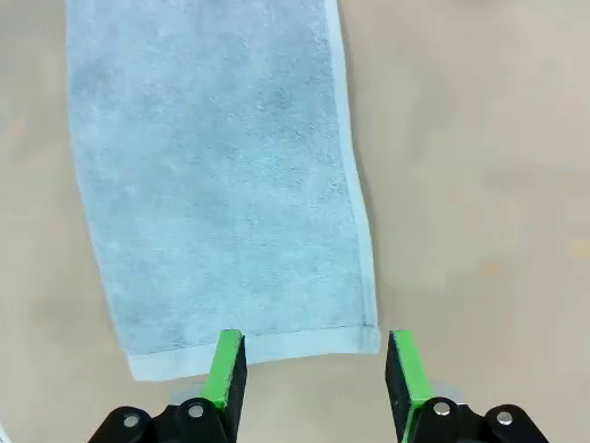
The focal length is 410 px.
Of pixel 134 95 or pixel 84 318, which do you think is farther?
pixel 84 318

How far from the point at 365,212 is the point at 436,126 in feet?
0.219

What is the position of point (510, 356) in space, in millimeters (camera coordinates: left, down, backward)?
(-150, 92, -248)

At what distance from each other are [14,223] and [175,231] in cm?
13.5

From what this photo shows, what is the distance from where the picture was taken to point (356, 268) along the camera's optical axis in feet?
0.804

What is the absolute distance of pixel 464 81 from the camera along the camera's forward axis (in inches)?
8.83

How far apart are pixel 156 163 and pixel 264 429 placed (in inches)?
7.75

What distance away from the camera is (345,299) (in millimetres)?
249

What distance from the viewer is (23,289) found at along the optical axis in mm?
264

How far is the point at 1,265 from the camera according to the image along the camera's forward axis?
263 mm

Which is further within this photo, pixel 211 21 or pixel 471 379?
pixel 471 379

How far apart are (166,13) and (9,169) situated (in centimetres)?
15.9

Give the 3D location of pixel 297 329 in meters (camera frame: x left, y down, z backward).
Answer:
(-0.002, 0.068, -0.253)

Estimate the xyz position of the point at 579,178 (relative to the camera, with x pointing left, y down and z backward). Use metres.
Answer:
(-0.189, -0.031, -0.228)

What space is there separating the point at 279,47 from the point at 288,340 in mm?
180

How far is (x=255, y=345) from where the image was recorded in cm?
25.7

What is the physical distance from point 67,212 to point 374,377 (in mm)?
236

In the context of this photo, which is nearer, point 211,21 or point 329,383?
point 211,21

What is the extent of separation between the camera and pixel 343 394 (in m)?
0.259

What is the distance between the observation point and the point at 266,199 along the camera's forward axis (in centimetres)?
24.2

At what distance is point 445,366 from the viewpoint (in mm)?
252
